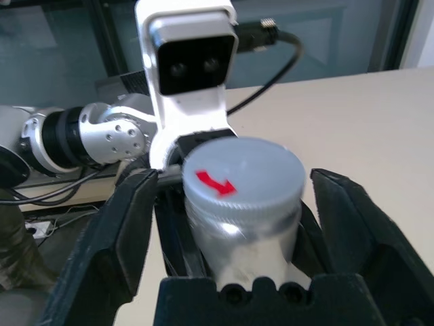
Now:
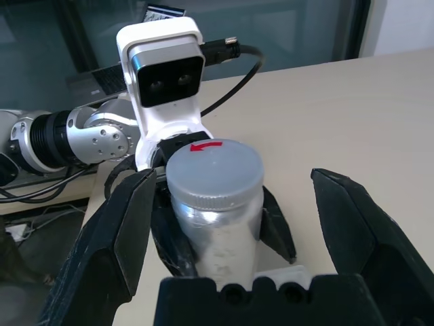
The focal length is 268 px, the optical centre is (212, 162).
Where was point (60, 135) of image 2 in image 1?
[72, 132]
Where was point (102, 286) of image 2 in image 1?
on the gripper
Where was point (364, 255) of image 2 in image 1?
on the gripper
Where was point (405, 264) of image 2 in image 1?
on the gripper
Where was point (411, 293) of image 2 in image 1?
on the gripper
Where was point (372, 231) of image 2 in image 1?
on the gripper
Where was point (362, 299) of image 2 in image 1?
on the gripper
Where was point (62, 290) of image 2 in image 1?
on the gripper
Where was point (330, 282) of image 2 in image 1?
on the gripper
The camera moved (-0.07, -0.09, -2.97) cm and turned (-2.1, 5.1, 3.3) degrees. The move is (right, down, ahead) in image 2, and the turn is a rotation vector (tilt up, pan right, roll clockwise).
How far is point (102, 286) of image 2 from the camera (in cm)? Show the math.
In image 1: it moves with the camera, so can't triangulate
Estimated depth ≈ 7.7 cm
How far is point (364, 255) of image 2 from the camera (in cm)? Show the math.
In image 1: it moves with the camera, so can't triangulate
Estimated depth ≈ 7.9 cm
